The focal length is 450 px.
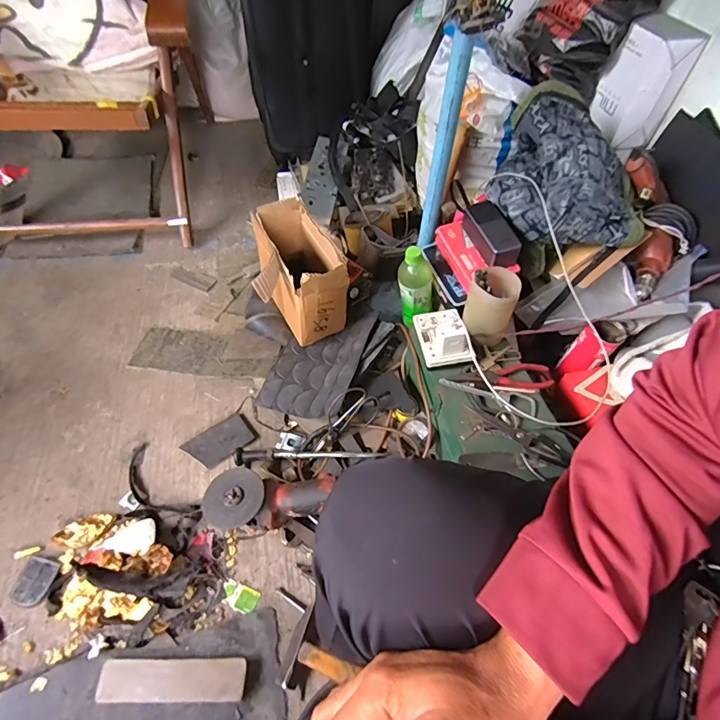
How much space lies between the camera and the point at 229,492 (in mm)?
656

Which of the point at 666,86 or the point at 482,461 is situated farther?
the point at 666,86

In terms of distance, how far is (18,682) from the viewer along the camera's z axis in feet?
1.846

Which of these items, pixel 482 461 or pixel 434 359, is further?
pixel 434 359

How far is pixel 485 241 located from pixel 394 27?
752 millimetres

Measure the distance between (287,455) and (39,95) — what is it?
939 mm

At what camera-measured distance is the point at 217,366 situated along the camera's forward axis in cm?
88.0

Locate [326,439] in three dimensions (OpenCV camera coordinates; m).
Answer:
(-0.058, 0.137, 0.762)

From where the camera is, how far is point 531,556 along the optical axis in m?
0.267

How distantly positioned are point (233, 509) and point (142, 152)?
1.123 m

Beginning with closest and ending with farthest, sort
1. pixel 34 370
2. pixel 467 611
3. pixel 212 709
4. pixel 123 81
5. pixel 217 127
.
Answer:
pixel 467 611 < pixel 212 709 < pixel 34 370 < pixel 123 81 < pixel 217 127

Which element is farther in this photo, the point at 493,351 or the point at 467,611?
the point at 493,351

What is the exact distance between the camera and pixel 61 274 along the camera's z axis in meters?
0.987

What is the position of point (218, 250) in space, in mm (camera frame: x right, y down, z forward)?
(-347, -268, 1089)

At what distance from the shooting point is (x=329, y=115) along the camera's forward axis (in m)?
1.121

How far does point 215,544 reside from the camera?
68.0 cm

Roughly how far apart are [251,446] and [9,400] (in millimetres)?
451

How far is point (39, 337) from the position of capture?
89.5 cm

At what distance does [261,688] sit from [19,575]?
1.256 ft

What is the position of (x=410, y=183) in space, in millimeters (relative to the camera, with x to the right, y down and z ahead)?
(119, -420, 1061)

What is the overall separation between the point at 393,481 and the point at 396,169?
96.9 centimetres

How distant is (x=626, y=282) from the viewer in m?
0.800

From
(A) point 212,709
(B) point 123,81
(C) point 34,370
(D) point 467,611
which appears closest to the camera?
(D) point 467,611
